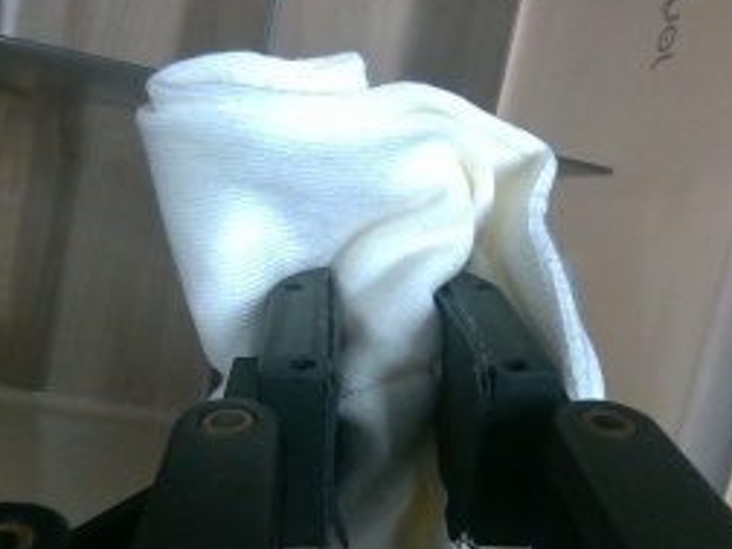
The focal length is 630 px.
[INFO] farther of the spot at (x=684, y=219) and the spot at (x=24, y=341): the spot at (x=24, y=341)
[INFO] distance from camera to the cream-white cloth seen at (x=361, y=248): 103 mm
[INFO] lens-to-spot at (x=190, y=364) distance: 147 mm
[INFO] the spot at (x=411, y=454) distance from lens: 98 mm
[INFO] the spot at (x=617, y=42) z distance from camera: 113 mm
